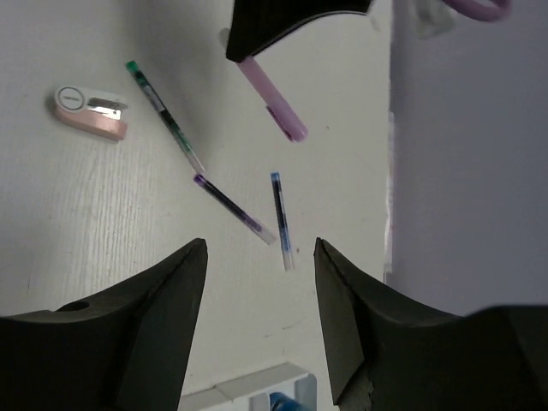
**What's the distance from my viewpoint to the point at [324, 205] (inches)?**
21.3 in.

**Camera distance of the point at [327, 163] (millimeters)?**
Approximately 547 mm.

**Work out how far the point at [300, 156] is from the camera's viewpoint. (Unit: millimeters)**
That's 511 mm.

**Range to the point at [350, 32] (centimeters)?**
59.8 cm.

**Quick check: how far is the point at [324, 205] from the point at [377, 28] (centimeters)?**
I get 38.2 cm.

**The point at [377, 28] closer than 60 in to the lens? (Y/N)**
Y.

